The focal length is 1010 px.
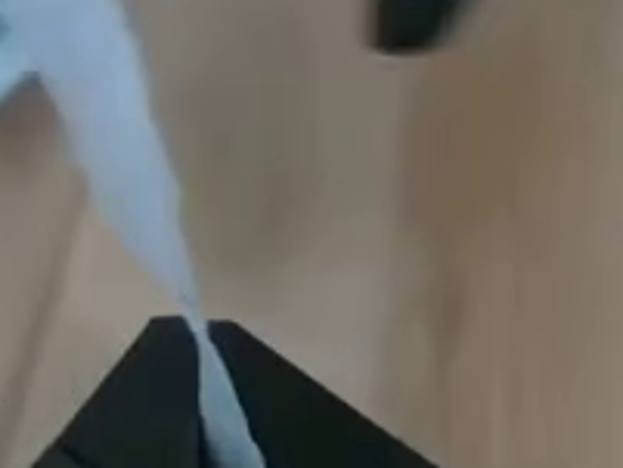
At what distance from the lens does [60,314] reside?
126 mm

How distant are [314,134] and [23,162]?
0.044 meters

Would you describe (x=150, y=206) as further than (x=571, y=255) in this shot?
No

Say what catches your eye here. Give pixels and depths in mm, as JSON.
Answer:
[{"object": "narrow white strip packet", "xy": [100, 91], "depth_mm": 143}]

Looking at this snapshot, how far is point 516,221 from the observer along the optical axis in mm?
157

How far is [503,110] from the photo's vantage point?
167 mm

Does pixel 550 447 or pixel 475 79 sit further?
pixel 475 79

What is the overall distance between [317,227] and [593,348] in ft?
0.136

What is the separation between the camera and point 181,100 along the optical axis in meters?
0.147

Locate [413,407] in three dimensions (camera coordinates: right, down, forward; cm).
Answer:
(1.2, 2.2, 13.7)

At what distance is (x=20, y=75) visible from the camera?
13.9cm

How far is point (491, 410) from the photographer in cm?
14.1

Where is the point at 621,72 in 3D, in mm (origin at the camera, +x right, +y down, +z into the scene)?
(50, -27, 179)

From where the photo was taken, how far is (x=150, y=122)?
0.472ft

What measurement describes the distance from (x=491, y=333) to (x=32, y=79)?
0.073 meters

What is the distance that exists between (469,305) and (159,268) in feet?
0.145

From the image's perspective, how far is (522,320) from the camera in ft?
0.490
